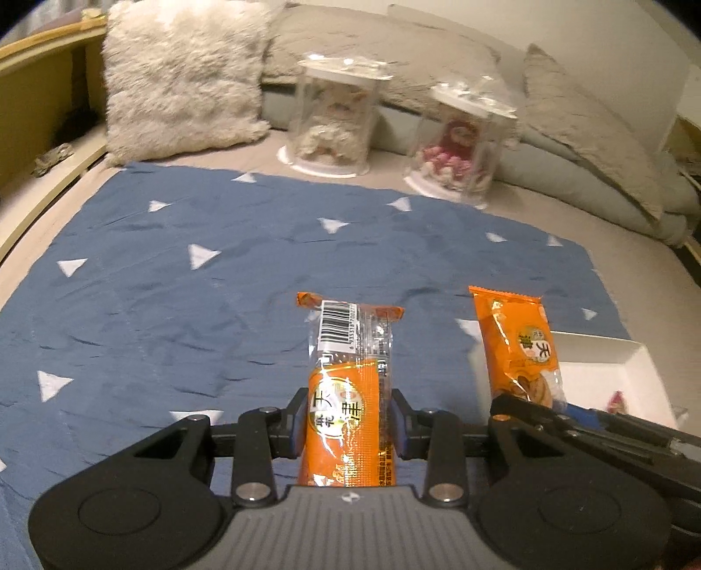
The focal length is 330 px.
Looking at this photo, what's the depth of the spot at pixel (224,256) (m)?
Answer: The camera is 0.371m from the spot at pixel (224,256).
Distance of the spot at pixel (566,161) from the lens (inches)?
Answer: I'd estimate 29.3in.
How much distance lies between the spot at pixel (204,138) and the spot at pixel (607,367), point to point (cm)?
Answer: About 81.1cm.
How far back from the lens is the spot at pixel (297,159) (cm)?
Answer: Somewhere near 60.0cm.
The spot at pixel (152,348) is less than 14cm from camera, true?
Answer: no
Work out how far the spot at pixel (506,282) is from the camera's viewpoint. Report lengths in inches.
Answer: I'd estimate 17.5in.
